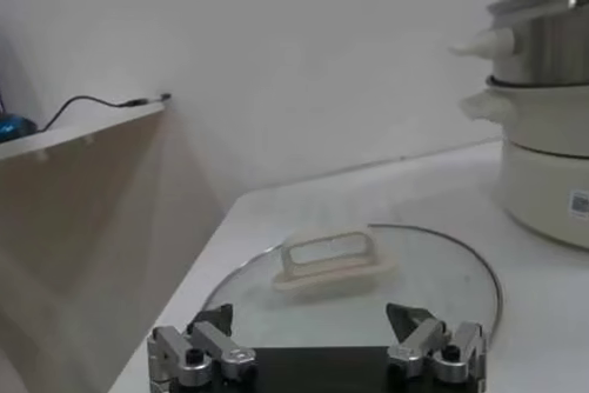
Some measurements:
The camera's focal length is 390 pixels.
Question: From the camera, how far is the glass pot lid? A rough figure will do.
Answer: 37 cm

